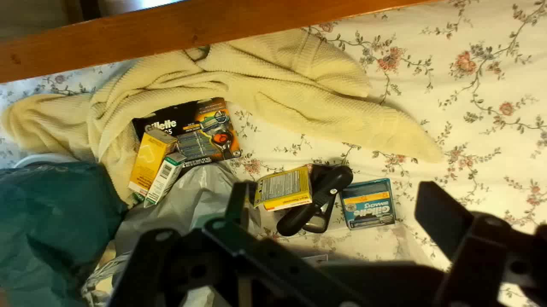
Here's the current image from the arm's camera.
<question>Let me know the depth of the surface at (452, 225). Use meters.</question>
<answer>0.129m</answer>
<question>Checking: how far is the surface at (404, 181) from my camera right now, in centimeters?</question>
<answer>59.2cm</answer>
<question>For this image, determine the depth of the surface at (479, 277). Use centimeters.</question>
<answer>8.2cm</answer>
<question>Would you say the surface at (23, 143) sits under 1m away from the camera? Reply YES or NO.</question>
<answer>YES</answer>
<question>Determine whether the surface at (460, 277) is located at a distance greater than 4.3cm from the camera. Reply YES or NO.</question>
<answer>YES</answer>
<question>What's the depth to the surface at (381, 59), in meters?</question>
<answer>0.524m</answer>
